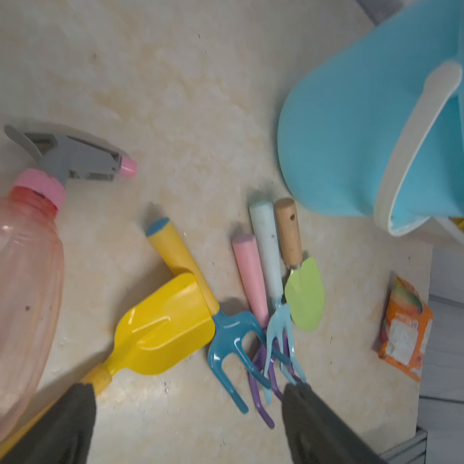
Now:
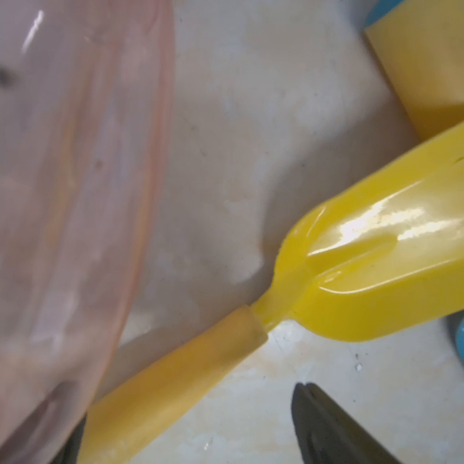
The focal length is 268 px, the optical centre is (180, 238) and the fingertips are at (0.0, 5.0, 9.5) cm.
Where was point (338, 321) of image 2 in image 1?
[148, 364]
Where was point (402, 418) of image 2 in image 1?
[195, 417]
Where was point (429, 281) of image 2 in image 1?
[185, 337]
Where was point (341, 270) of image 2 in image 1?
[148, 337]
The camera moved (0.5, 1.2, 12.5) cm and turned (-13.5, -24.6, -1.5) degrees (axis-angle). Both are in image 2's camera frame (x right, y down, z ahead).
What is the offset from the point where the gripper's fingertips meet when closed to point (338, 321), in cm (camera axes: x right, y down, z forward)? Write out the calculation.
In image 1: (148, 364)
Lens distortion: small
Without the rotation = (148, 364) rotated by (13.5, 24.6, 1.5) degrees = (262, 297)
Shift in x = 262 - 338 = -76 px
Pixels from centre = 262 - 180 = 82 px
Depth = (focal length * move right - pixels from centre * move ahead) / shift = (268 * 0.5 - 82 * 12.5) / (-76) = (134 - 1025) / (-76) = -891 / (-76) = 11.7 cm
Right of the camera ~ 6.9 cm
Down from the camera ~ 3.4 cm
From the fingertips = (right, down, depth) - fingertips = (6.9, 3.4, 11.7) - (0.0, 5.0, 9.5) = (6.9, -1.6, 2.2) cm
Would the fingertips close on that exact spot? no
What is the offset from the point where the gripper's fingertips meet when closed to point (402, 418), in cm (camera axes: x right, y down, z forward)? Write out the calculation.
In image 1: (195, 417)
Lens distortion: small
Without the rotation = (195, 417) rotated by (13.5, 24.6, 1.5) degrees = (308, 352)
Shift in x = 308 - 402 = -94 px
Pixels from centre = 308 - 180 = 128 px
Depth = (focal length * move right - pixels from centre * move ahead) / shift = (268 * 0.5 - 128 * 12.5) / (-94) = (134 - 1600) / (-94) = -1466 / (-94) = 15.6 cm
Right of the camera ~ 12.9 cm
Down from the camera ~ 9.8 cm
From the fingertips = (right, down, depth) - fingertips = (12.9, 9.8, 15.6) - (0.0, 5.0, 9.5) = (12.9, 4.8, 6.1) cm
Would the fingertips close on that exact spot? no
